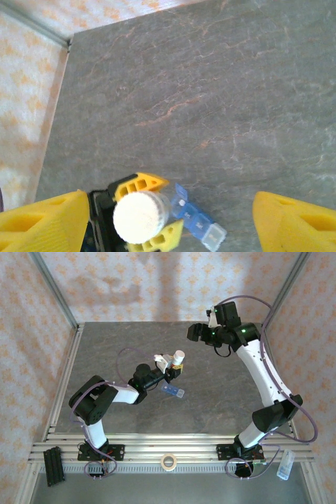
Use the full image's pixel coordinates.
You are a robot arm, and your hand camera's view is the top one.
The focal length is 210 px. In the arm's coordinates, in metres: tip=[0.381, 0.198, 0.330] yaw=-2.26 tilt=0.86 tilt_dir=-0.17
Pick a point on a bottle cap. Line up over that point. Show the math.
Bottle cap: pixel (139, 217)
Where the gripper would land: (259, 185)
Error right in the image ≈ -0.067 m
Error up in the image ≈ -0.021 m
Image right, in the arm's axes = (cos(yaw), sin(yaw)) = (cos(-2.26), sin(-2.26)) = (-0.636, -0.772)
Image up, in the arm's axes = (-sin(yaw), cos(yaw)) = (0.772, -0.636)
Move = error right * image right + error up * image up = -0.067 * (-0.636, -0.772) + (-0.021) * (0.772, -0.636) = (0.026, 0.065) m
Target = tip + move = (0.381, 0.198) + (0.026, 0.065) = (0.407, 0.263) m
Distance to move = sqrt(0.026^2 + 0.065^2) = 0.070 m
Already lined up (within 0.02 m)? 0.070 >= 0.02, so no
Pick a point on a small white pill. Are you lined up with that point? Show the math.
Small white pill: pixel (181, 201)
Where the gripper would land: (259, 185)
Error right in the image ≈ -0.148 m
Error up in the image ≈ -0.033 m
Image right, in the arm's axes = (cos(yaw), sin(yaw)) = (cos(-2.26), sin(-2.26)) = (-0.636, -0.772)
Image up, in the arm's axes = (-sin(yaw), cos(yaw)) = (0.772, -0.636)
Move = error right * image right + error up * image up = -0.148 * (-0.636, -0.772) + (-0.033) * (0.772, -0.636) = (0.069, 0.135) m
Target = tip + move = (0.381, 0.198) + (0.069, 0.135) = (0.450, 0.333) m
Distance to move = sqrt(0.069^2 + 0.135^2) = 0.152 m
Lined up (within 0.02 m)? 0.152 >= 0.02, so no
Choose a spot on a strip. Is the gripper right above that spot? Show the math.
Strip: pixel (202, 226)
Where the gripper would land: (259, 185)
Error right in the image ≈ -0.101 m
Error up in the image ≈ -0.071 m
Image right, in the arm's axes = (cos(yaw), sin(yaw)) = (cos(-2.26), sin(-2.26)) = (-0.636, -0.772)
Image up, in the arm's axes = (-sin(yaw), cos(yaw)) = (0.772, -0.636)
Move = error right * image right + error up * image up = -0.101 * (-0.636, -0.772) + (-0.071) * (0.772, -0.636) = (0.009, 0.123) m
Target = tip + move = (0.381, 0.198) + (0.009, 0.123) = (0.390, 0.321) m
Distance to move = sqrt(0.009^2 + 0.123^2) = 0.123 m
Lined up (within 0.02 m)? 0.123 >= 0.02, so no
